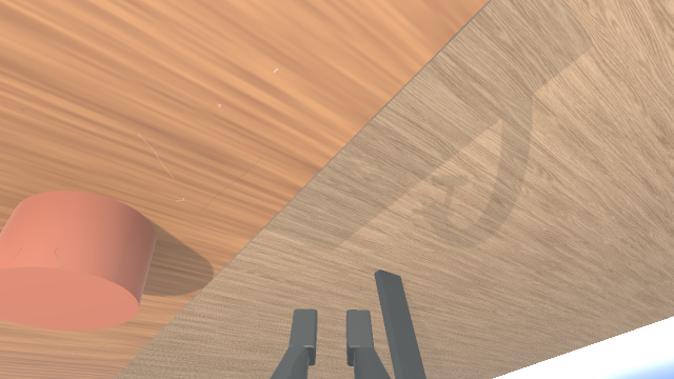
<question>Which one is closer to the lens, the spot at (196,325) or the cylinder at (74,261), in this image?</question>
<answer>the cylinder at (74,261)</answer>
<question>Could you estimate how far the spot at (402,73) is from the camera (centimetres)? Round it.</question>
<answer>roughly 12 cm</answer>
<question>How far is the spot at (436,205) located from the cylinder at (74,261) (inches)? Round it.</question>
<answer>roughly 62 in</answer>
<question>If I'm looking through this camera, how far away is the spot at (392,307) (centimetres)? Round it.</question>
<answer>roughly 186 cm</answer>
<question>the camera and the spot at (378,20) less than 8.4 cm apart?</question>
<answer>no</answer>
